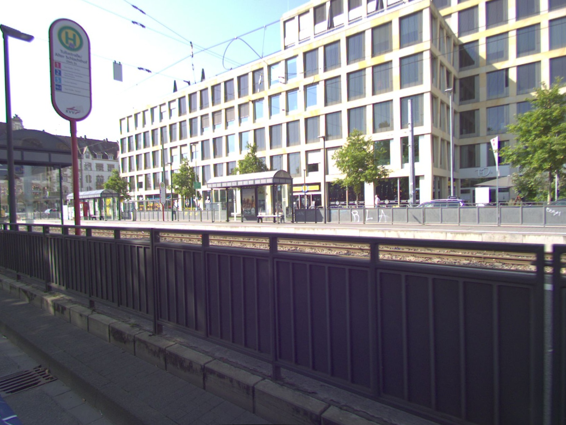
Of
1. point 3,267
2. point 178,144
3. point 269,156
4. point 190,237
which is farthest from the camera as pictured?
point 178,144

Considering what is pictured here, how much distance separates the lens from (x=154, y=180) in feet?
202

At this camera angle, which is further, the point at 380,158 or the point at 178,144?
the point at 178,144

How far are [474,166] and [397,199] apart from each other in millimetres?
10665

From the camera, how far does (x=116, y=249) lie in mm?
8976

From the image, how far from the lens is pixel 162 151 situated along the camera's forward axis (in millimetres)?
50729

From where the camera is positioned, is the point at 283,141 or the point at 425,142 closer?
the point at 425,142

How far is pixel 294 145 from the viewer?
4256 cm

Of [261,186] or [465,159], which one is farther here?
[465,159]

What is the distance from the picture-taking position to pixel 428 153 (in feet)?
109

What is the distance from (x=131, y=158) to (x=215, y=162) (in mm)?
24315

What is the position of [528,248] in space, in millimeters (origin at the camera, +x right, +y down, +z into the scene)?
(6427, 920, 9717)

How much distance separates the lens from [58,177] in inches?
316

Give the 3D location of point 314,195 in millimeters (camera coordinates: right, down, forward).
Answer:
(3565, -1911, 41280)

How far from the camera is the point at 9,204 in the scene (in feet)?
21.1

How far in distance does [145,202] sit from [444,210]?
5720 cm

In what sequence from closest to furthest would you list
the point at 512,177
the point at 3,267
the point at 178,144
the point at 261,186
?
1. the point at 3,267
2. the point at 261,186
3. the point at 512,177
4. the point at 178,144

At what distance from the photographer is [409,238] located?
12.4m

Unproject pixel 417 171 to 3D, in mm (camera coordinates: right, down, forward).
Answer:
(12479, -3718, 33743)

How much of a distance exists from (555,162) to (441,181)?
15.3 metres

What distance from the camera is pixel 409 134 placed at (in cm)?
2836

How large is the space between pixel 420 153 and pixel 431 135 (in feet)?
6.12

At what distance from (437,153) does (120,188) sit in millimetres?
45978
